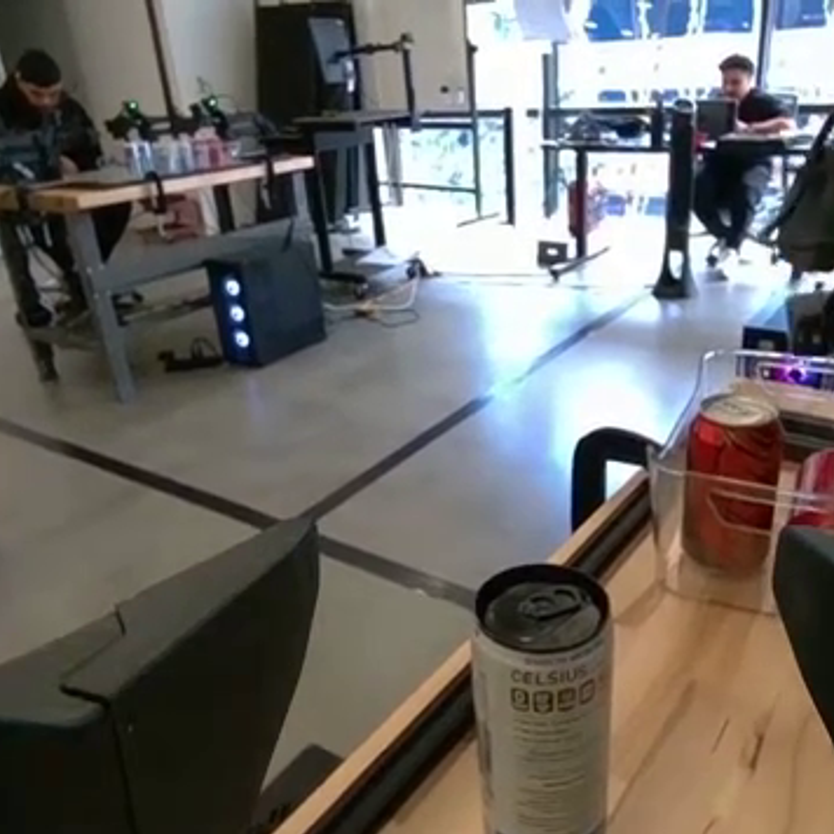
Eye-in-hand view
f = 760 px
Operator: If the end effector travels 220 mm straight along where it's pointed, does it stop short of the grey-white can @ (542, 701)?
Robot: no
Operator: To aim straight at the grey-white can @ (542, 701), how far up or down in the gripper's frame should the gripper travel?
Robot: Offset is 140 mm down.
